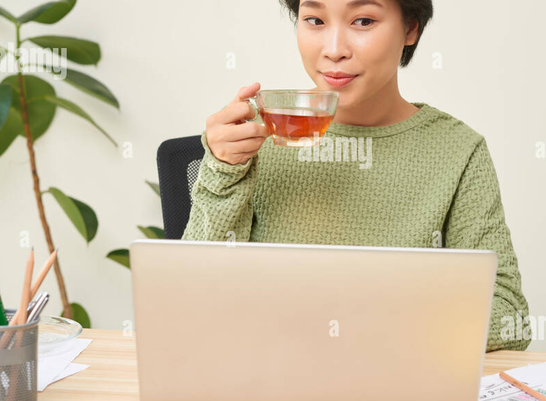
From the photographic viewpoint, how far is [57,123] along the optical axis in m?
3.03

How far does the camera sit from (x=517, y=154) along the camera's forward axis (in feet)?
9.03

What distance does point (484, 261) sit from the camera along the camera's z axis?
850mm

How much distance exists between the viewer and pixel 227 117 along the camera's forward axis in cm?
127

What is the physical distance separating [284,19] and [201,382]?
214cm

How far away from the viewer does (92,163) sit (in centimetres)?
302

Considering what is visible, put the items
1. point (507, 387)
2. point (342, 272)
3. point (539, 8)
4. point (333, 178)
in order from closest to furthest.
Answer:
point (342, 272) < point (507, 387) < point (333, 178) < point (539, 8)

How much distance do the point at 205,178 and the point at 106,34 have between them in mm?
1725

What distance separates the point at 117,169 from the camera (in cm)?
301

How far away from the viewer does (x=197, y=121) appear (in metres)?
2.93

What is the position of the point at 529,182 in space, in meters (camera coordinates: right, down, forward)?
(0.91, -0.06, 2.75)

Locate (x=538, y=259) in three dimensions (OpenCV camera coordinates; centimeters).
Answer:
(94, 21, 276)

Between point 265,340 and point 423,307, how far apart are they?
180 mm

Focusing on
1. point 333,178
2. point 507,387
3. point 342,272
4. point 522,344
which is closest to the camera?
point 342,272

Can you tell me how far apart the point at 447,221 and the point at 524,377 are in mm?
529

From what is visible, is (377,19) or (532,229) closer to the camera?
(377,19)

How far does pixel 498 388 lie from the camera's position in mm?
1055

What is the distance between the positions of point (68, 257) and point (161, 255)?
7.69 feet

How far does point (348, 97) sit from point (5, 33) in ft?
6.33

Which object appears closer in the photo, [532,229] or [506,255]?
[506,255]

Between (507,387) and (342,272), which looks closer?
(342,272)

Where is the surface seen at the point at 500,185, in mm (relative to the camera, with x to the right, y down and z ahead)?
(818, -55, 2790)

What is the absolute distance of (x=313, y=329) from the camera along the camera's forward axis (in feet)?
2.89
